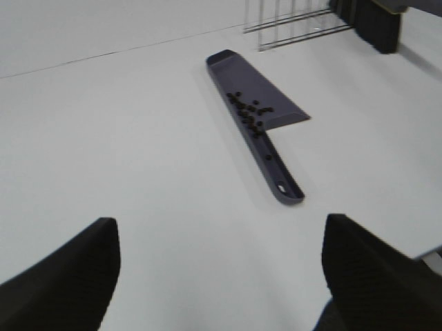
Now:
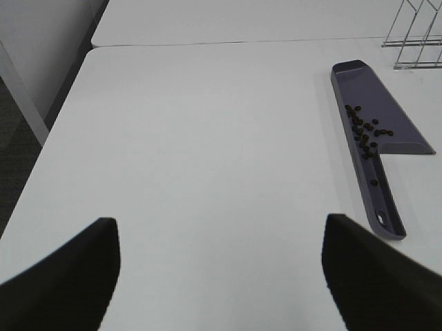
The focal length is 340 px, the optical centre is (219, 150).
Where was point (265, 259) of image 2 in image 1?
[191, 262]
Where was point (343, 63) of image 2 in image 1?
[215, 55]
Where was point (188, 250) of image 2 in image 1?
hidden
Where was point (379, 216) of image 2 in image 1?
[280, 186]
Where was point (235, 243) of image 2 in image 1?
[158, 257]
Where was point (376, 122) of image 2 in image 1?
[257, 102]
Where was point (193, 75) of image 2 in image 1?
[67, 98]
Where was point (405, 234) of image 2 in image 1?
[304, 195]
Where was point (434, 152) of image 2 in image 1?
[309, 117]
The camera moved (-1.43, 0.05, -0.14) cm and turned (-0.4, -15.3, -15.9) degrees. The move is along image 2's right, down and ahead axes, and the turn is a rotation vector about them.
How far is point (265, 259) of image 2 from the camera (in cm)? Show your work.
In image 1: (191, 262)
Lens distortion: small
Corrected for the turn = (191, 262) rotated by (0.4, 15.3, 15.9) degrees = (252, 260)
Parallax in x = 252 - 265 = -13 px
Pixels from centre = 252 - 219 = 33 px
Depth = (focal length · move right - pixels from centre · move ahead) / parallax = (340 · (-1.43) - 33 · (-0.14)) / (-13) = (-486.2 - (-4.62)) / (-13) = -481.58 / (-13) = 37.0 cm
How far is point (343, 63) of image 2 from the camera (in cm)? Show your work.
In image 1: (215, 55)
Lens distortion: small
Corrected for the turn = (215, 55) rotated by (0.4, 15.3, 15.9) degrees = (335, 64)
Parallax in x = 335 - 343 = -8 px, too small to triangulate
Depth ≈ 59.9 cm
